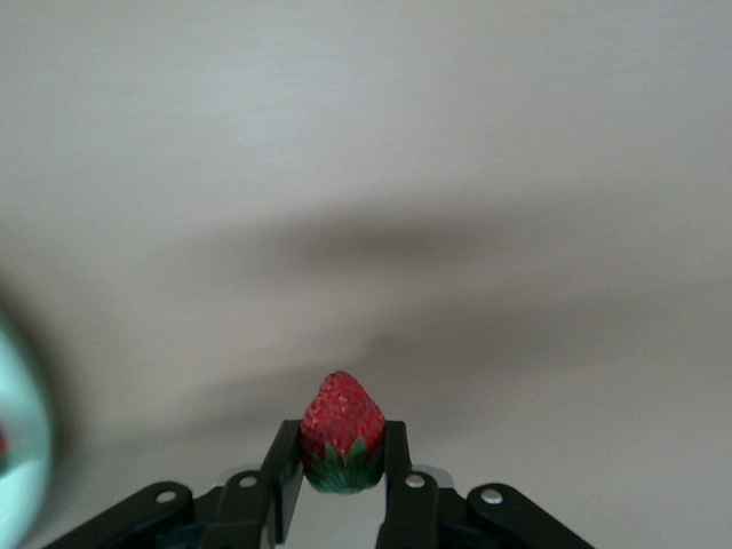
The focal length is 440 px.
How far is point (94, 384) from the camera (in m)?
0.207
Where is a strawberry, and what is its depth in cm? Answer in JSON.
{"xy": [341, 426], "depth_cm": 14.1}
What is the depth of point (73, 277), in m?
0.195
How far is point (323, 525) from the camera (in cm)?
23.6
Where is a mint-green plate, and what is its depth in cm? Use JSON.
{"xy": [26, 463], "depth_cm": 19.2}
